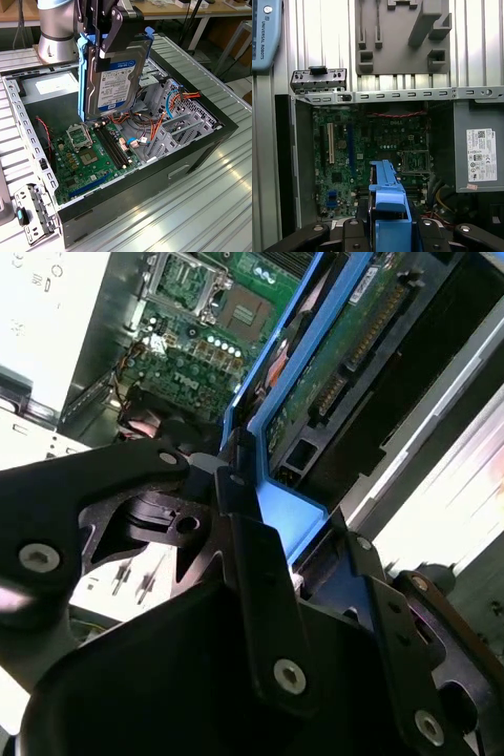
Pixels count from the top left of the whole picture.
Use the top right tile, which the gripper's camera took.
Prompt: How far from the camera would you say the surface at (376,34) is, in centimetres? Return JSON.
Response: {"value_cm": 43.6}

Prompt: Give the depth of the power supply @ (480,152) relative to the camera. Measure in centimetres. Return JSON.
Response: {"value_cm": 30.9}

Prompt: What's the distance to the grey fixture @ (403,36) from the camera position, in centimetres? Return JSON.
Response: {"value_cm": 45.8}

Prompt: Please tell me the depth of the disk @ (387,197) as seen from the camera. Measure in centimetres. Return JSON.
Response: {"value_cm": 12.7}

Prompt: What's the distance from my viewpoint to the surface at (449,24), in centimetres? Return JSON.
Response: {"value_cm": 42.5}

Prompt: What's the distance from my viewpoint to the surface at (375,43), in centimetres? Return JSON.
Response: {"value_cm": 45.5}

